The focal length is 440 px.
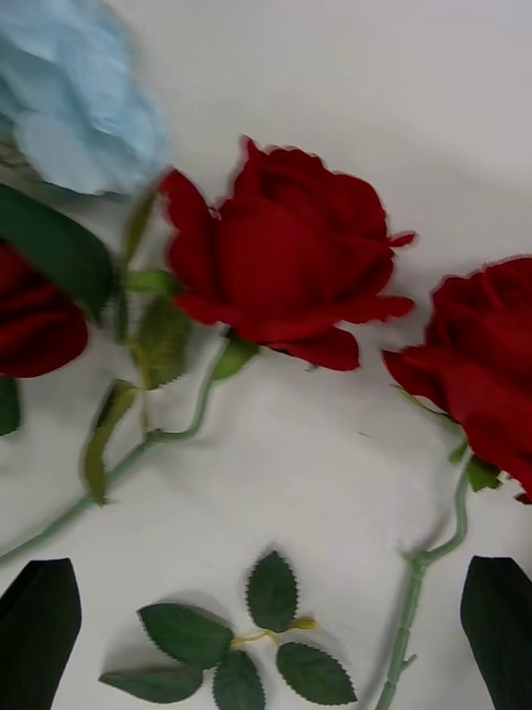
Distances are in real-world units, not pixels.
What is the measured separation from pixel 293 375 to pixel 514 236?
0.348 feet

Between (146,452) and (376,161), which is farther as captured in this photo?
(146,452)

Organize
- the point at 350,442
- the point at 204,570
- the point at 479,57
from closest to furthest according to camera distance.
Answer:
the point at 479,57 → the point at 350,442 → the point at 204,570

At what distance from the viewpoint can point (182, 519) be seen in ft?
0.76

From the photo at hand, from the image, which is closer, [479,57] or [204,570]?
[479,57]

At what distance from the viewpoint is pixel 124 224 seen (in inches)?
7.82

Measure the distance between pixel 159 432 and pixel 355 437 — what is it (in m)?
0.10

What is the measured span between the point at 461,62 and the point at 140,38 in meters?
0.13

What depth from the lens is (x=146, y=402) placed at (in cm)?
21.8

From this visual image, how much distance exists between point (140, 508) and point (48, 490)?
56 mm

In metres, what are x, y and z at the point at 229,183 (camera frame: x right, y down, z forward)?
(-0.013, -0.074, 0.185)

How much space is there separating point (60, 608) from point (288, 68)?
0.19 metres

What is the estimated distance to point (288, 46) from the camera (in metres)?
0.17

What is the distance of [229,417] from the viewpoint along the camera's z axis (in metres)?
0.21

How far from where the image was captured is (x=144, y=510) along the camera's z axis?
0.768ft

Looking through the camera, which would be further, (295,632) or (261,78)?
(295,632)

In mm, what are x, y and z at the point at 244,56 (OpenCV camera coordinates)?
(-6, -120, 173)

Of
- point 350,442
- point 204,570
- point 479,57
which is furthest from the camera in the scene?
point 204,570

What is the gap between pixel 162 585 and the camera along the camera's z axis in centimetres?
24.4

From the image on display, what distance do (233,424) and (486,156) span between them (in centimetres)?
15.5

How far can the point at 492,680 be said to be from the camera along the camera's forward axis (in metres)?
0.09

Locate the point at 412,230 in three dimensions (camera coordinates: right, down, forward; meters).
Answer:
(0.062, -0.051, 0.176)

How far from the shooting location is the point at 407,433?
19.6cm
